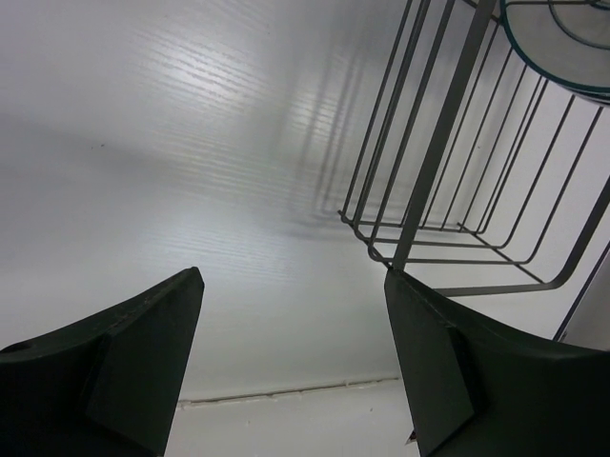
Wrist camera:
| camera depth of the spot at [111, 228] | 246 mm |
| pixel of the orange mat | Not in frame |
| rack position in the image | [429, 182] |
